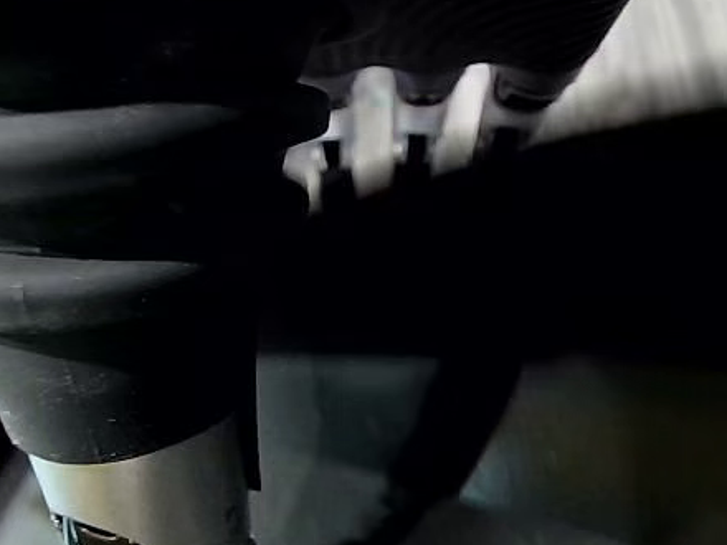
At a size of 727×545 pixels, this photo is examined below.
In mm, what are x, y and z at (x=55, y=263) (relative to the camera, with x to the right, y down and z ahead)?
(-34, -1, 54)

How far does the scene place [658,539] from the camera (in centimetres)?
10.1

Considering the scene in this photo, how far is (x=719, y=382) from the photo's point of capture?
11.0cm

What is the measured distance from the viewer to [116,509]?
0.097m

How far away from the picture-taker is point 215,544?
107 mm

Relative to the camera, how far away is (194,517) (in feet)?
0.337

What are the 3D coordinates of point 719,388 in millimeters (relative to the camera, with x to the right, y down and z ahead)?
(75, 25, 109)

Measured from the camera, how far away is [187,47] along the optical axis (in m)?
0.064

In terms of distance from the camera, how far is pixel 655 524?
0.103 metres

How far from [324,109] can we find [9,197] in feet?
0.173

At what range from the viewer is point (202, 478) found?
0.323ft

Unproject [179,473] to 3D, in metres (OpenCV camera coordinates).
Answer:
(-0.037, 0.040, 0.100)

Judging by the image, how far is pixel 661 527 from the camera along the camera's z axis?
0.102m
